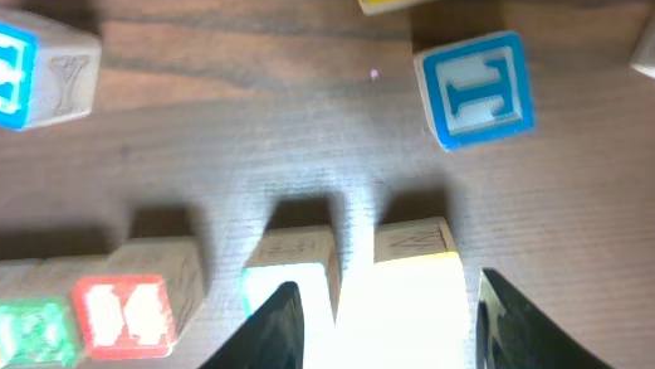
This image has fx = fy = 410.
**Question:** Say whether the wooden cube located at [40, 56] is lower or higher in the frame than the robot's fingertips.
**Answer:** The wooden cube located at [40, 56] is higher in the frame.

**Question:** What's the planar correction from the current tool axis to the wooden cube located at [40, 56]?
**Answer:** The sideways and vertical offset from the gripper's axis to the wooden cube located at [40, 56] is 10.3cm to the left and 4.9cm up.

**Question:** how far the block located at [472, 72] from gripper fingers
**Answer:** The block located at [472, 72] sits 7.2cm from the gripper's fingertips.

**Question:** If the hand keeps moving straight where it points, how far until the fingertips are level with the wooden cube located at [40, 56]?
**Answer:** The along-axis distance from the fingertips to the wooden cube located at [40, 56] works out to 5.2cm.

